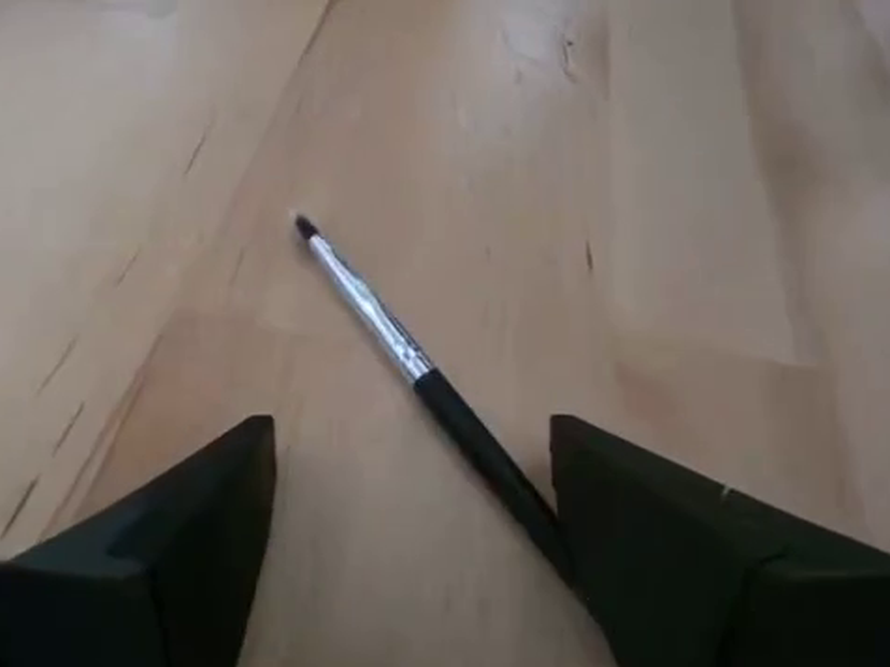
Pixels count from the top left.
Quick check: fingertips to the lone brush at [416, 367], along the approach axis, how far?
0.014 metres.
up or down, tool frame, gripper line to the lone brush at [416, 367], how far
Up 0.010 metres.
